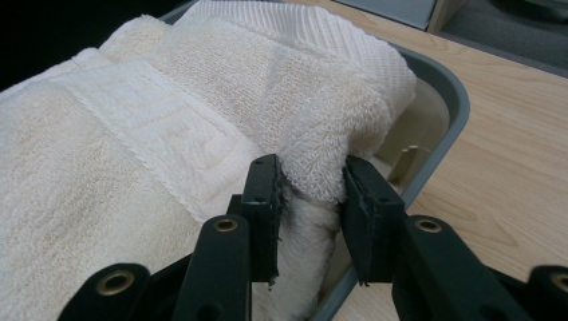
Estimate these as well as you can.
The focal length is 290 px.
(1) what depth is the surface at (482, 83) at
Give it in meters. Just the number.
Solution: 0.266
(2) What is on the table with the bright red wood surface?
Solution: The wood surface is light tan, not bright red, and a grey-rimmed container sits on it.
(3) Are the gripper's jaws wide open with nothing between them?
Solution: No, they are closed on some fabric.
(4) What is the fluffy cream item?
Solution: A towel
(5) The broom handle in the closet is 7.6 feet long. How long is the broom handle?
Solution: The broom handle is 7.6 feet long.
